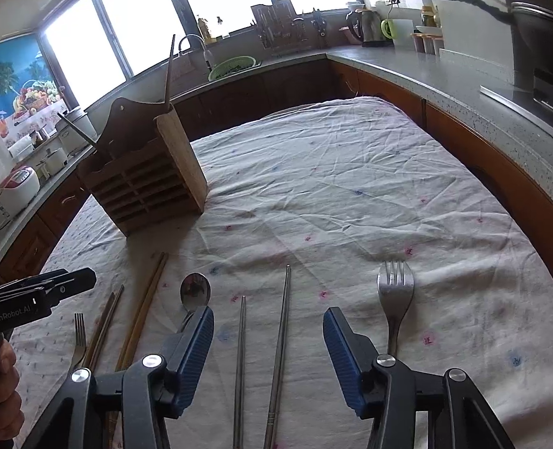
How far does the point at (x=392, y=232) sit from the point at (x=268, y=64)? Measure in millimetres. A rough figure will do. 1288
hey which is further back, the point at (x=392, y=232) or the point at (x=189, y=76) point at (x=189, y=76)
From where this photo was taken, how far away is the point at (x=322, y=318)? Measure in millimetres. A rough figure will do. 179
